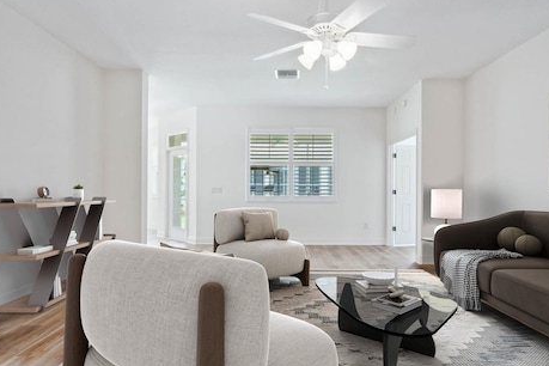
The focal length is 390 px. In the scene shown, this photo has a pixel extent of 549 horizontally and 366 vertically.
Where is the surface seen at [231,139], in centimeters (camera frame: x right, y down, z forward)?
(-78, -79, 726)

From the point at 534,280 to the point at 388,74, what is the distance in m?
3.47

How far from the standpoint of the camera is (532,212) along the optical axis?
3.56 metres

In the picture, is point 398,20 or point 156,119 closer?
point 398,20

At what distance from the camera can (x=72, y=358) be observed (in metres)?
1.22

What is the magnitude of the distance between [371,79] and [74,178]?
395 cm

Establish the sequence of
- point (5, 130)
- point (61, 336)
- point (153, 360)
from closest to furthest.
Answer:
point (153, 360), point (61, 336), point (5, 130)

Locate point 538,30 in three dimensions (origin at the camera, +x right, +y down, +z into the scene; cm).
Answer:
(252, -145, 370)

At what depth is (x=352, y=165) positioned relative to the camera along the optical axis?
7192 mm

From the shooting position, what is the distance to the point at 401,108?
6.29m

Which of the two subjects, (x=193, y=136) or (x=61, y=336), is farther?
(x=193, y=136)

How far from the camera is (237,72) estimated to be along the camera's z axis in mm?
5161

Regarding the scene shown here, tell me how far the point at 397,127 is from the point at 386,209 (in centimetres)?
152

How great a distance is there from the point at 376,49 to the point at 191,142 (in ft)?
13.4

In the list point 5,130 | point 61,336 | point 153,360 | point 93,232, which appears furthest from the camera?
point 93,232

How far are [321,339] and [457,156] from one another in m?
4.76

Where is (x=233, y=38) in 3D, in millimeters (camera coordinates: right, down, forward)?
(-402, -1440, 4013)

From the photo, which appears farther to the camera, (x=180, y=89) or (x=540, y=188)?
(x=180, y=89)

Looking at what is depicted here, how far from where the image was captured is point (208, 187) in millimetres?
7209

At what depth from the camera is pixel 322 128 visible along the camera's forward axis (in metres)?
7.23

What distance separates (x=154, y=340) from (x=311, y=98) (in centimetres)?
590

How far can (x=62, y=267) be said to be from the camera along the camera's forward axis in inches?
168

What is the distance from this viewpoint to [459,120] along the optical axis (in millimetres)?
5355
